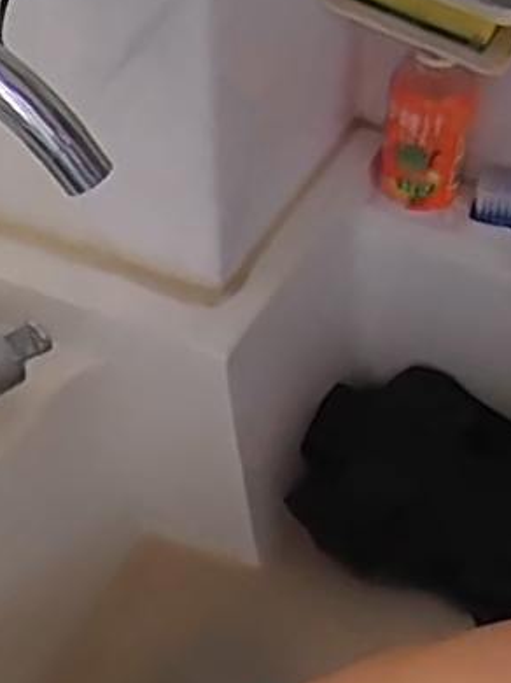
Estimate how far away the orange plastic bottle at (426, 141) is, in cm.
74.8
